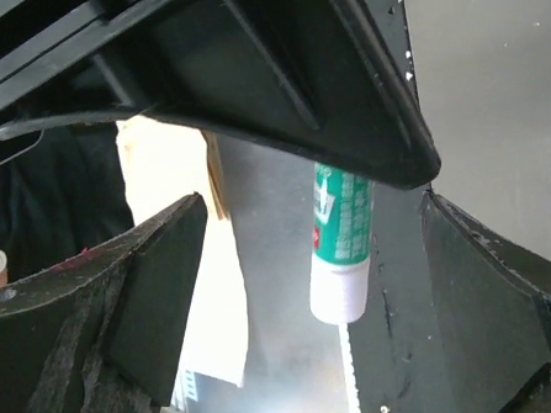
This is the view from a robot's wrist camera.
| fingertip-to-small white cap near 338,286 lateral offset | Right by 0.8 cm |
| left/right shift for the green-and-white glue stick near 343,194 | Right by 0.9 cm |
